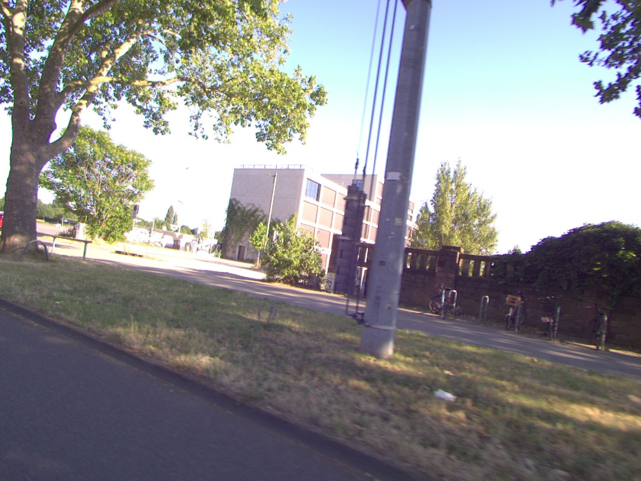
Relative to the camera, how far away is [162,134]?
22.0 metres

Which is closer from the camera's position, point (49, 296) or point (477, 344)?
point (49, 296)

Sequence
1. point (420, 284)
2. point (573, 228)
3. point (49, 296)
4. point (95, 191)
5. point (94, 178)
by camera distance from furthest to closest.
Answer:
point (94, 178)
point (95, 191)
point (420, 284)
point (573, 228)
point (49, 296)

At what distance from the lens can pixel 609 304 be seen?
11632mm

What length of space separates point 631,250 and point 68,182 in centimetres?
3713

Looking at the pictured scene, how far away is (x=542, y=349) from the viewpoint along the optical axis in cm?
888

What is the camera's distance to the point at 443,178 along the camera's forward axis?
27.0 m

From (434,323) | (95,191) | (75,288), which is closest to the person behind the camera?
(75,288)

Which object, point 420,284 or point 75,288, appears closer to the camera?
point 75,288

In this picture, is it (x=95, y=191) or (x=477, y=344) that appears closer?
(x=477, y=344)

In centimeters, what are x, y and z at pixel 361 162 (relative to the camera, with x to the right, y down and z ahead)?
(68, -123, 654)

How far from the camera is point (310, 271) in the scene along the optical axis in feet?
57.0

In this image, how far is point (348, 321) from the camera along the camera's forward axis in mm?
8721

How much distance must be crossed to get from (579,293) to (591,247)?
1403 mm

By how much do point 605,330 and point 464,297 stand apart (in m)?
4.69

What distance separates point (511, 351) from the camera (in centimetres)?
797

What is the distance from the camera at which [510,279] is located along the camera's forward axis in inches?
524

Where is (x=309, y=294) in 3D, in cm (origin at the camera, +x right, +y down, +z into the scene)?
(-38, 192, 1471)

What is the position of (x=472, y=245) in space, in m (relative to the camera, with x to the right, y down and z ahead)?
(11.06, 0.35, 28.35)

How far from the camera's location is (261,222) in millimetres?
61817

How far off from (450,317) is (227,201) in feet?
187

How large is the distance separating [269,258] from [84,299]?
32.6 feet

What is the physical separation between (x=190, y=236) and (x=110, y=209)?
23833 millimetres
